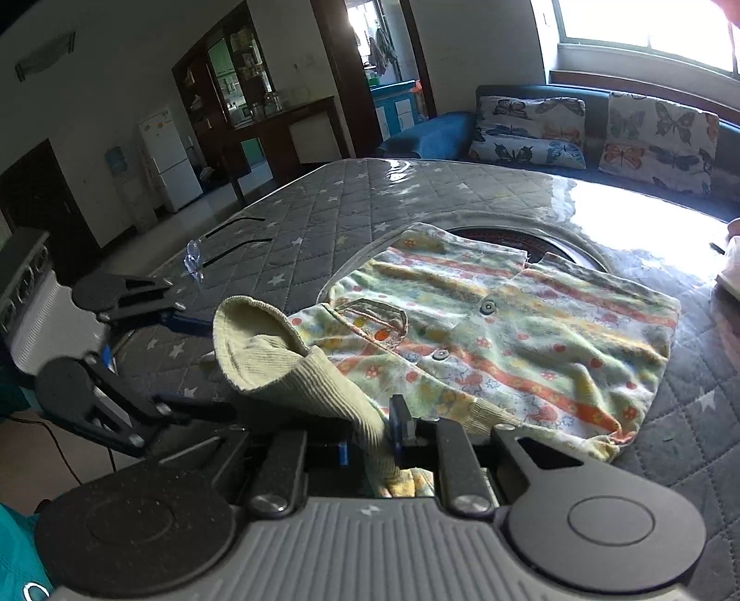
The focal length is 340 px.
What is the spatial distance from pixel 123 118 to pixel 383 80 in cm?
351.2

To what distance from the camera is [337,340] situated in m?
0.296

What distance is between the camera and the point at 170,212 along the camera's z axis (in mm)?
3925

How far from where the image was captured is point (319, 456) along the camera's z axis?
0.088 metres

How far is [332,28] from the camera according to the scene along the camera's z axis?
1.984m

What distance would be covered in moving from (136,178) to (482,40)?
437.1 cm

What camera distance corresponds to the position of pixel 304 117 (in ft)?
8.303

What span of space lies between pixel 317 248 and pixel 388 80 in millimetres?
4035

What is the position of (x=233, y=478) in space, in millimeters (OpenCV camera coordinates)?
(-31, 36, 68)

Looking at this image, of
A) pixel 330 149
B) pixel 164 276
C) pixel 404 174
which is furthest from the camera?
pixel 330 149

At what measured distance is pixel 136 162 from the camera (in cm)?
349.0

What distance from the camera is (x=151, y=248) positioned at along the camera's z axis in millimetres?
3115

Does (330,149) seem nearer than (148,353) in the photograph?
No

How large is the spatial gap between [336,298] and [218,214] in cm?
339.4

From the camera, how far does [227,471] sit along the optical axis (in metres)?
0.067

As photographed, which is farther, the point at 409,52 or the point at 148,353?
the point at 409,52

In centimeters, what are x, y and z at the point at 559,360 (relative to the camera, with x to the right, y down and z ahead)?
(14.8, 3.1, 23.7)

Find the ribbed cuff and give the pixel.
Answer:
(296, 370)
